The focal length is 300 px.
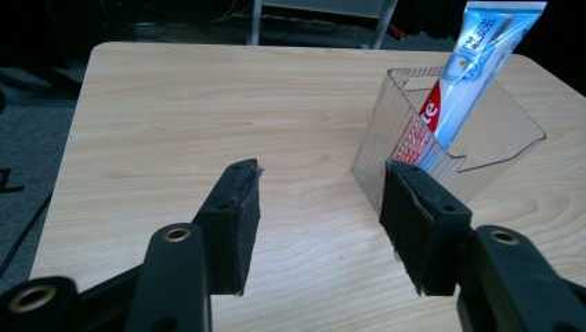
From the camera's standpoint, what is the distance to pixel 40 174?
3.119 ft

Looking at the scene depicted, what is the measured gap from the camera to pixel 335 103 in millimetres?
400

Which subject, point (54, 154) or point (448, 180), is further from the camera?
point (54, 154)

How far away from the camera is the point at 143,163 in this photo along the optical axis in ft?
0.922

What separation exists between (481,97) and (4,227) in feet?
3.754

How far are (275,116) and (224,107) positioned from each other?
0.061m

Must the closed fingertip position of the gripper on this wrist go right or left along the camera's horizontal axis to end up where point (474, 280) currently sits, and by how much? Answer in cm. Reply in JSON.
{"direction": "right", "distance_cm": 3.1}

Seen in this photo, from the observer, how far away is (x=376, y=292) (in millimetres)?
239

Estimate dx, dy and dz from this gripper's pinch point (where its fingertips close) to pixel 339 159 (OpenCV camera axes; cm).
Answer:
(4.1, -1.5, 21.7)

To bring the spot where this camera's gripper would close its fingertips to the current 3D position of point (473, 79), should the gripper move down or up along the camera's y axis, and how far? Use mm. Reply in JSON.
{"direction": "up", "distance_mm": 79}

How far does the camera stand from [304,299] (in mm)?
226

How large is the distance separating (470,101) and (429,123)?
39 mm

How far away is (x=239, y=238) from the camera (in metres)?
0.076

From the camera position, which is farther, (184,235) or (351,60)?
(351,60)

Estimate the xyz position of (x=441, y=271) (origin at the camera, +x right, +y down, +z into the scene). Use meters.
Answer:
(0.037, 0.026, 0.075)

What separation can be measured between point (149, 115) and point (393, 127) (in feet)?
0.823

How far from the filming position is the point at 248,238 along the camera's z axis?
0.279 ft

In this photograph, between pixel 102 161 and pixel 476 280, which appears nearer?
pixel 476 280

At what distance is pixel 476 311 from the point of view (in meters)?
0.064

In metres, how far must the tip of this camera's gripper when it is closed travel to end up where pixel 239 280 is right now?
0.048

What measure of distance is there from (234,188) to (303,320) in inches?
6.79

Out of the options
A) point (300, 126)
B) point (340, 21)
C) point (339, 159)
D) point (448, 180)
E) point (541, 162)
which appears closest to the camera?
point (448, 180)

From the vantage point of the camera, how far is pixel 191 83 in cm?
37.2

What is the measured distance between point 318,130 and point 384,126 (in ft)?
0.380

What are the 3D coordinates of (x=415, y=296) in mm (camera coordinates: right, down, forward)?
(99, 106, 243)

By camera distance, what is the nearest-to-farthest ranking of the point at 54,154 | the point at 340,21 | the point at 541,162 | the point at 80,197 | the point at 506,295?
the point at 506,295, the point at 80,197, the point at 541,162, the point at 54,154, the point at 340,21

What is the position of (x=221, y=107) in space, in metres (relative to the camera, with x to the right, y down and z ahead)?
(-0.084, -0.070, 0.354)
